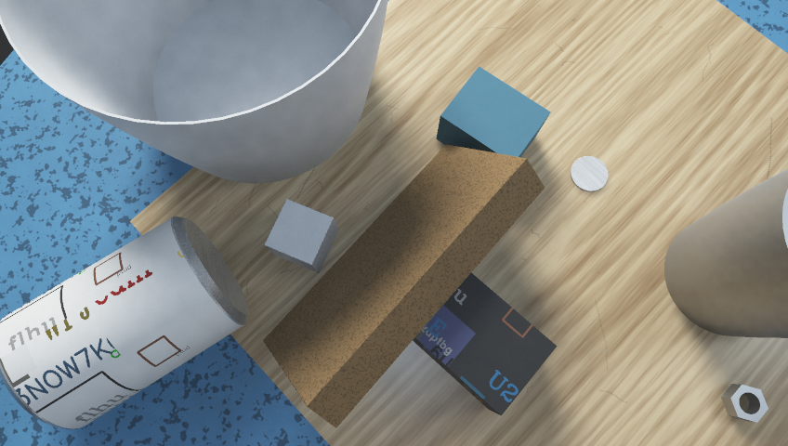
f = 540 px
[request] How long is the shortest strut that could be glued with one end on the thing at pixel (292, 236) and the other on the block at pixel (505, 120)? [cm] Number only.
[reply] 9.2
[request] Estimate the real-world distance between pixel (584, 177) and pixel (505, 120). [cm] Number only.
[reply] 7.3
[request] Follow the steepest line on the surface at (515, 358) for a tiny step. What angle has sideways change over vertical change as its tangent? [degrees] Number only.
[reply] 90
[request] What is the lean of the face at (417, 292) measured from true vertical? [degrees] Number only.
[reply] 50
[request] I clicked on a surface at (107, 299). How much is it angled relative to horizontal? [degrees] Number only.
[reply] 5
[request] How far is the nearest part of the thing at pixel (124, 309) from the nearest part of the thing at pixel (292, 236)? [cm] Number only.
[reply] 2.8
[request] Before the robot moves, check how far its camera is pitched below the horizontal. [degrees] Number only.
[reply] 75
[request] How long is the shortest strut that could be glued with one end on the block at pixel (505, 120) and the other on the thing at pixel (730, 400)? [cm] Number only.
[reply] 18.7
